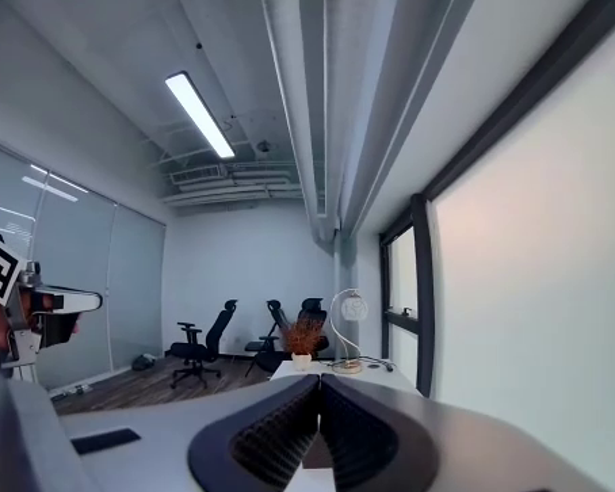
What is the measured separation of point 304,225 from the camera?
3.458 m

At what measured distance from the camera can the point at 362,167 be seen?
1.417m

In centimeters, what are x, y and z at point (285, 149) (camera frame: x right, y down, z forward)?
(-34.5, -145.3, 302.9)

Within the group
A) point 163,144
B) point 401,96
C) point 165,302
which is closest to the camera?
point 401,96

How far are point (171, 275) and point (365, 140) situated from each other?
370.2cm

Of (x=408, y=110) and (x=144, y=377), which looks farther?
(x=144, y=377)

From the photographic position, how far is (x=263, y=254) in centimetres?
338.3

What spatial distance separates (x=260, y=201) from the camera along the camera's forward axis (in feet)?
11.946

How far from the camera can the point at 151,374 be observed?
83.84 inches

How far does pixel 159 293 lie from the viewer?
3.154 meters

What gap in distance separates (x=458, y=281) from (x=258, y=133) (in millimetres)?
2861

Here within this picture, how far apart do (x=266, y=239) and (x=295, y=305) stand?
1.207 m

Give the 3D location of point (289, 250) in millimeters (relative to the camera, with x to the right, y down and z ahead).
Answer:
(-300, 64, 3372)

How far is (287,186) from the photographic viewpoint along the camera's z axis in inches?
122.43

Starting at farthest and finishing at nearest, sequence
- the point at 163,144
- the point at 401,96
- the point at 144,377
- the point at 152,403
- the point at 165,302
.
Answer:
the point at 165,302
the point at 163,144
the point at 144,377
the point at 152,403
the point at 401,96

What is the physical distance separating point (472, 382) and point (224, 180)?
3652 mm

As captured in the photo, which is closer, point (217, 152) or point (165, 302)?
point (217, 152)

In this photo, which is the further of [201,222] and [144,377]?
[201,222]

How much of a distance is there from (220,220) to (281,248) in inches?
49.45

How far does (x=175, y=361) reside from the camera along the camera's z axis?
2753mm

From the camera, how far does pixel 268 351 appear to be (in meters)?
2.393

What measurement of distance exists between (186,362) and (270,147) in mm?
2918

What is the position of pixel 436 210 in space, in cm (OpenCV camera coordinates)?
(80.7, -24.4, 115.9)
